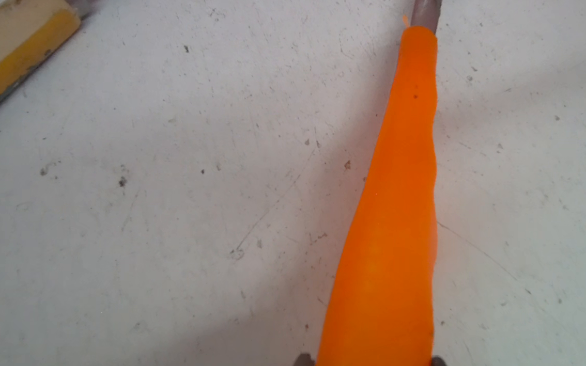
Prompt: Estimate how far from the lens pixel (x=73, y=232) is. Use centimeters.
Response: I'd say 15.0 centimeters.

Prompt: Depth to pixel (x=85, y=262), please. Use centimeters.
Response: I'd say 14.5 centimeters.

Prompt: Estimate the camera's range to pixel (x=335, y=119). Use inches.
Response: It's 6.1 inches away.

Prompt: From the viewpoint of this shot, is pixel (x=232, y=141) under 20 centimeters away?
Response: Yes.

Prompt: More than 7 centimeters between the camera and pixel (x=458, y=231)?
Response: Yes.

